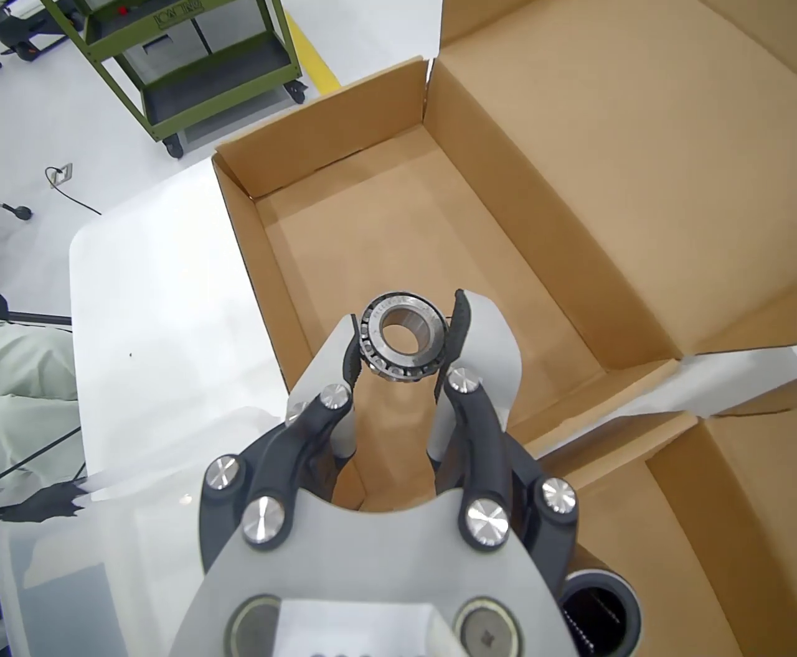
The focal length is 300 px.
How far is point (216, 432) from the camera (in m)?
0.240
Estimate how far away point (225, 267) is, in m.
0.293
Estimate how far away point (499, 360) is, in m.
0.093
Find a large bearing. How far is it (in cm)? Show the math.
Location: (411, 311)
Edges: (403, 292), (403, 381)
Span in the image = 381 - 292 = 89 px
Actual span ≈ 3.6 cm
Distance = focal length × actual span / span in the image = 300 × 3.6 / 89 = 12.1 cm
